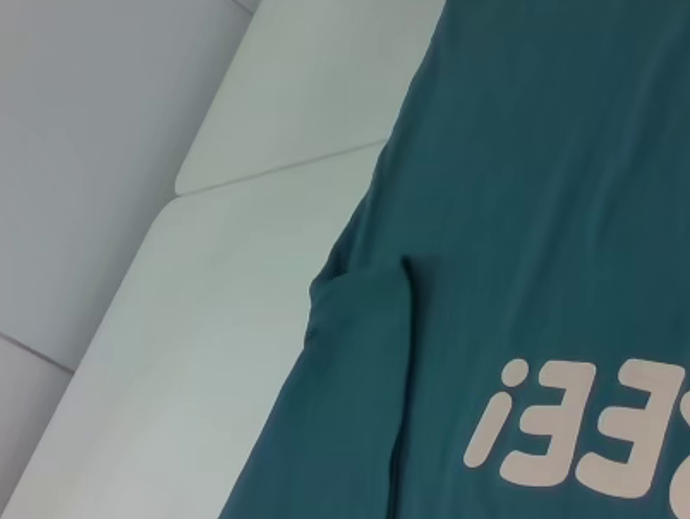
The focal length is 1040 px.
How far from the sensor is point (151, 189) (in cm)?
94.7

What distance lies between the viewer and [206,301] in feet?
2.42

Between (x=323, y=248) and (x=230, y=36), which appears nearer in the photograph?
(x=323, y=248)

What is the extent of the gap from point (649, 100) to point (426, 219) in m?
0.14

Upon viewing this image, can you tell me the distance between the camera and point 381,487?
0.48 meters

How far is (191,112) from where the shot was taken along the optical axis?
97.2 cm

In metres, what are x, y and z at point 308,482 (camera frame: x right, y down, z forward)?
(-0.019, 0.111, 0.525)

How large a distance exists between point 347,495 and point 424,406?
0.06 meters

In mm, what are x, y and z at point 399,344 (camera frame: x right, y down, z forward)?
(27, 43, 529)

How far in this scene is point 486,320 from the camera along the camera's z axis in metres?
0.49

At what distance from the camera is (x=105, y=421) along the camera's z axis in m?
0.77

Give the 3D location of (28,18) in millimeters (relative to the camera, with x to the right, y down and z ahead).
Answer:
(-271, -207, 883)

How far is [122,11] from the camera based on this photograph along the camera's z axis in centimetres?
93.3

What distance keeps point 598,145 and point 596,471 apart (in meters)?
0.17

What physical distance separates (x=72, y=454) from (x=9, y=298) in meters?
0.16

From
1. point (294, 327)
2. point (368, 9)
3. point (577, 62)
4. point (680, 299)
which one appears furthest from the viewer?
point (368, 9)

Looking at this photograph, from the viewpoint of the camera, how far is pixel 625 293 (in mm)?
430

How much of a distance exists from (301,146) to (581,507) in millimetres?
417

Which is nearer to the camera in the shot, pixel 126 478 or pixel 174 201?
pixel 126 478

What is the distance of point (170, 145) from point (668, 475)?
67.3 centimetres

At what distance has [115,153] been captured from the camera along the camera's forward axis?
0.93 m

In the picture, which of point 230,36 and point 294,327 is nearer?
point 294,327

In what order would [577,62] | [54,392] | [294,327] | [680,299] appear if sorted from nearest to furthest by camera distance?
[680,299] < [577,62] < [294,327] < [54,392]
